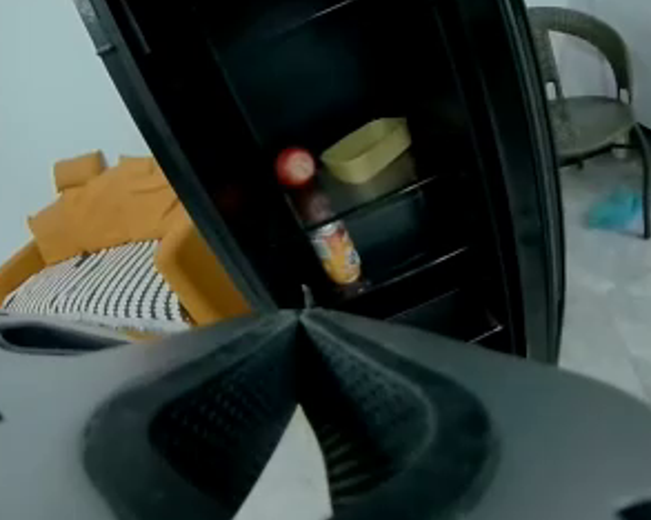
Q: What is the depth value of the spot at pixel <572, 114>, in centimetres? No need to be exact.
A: about 80 cm
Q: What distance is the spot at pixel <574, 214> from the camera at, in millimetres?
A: about 1037 mm
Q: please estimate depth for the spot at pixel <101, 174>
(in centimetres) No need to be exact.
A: about 144 cm
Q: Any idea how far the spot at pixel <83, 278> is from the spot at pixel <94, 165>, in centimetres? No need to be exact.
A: about 57 cm
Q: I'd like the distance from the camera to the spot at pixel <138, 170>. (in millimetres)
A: about 1253 mm
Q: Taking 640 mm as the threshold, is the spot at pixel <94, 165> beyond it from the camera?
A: yes
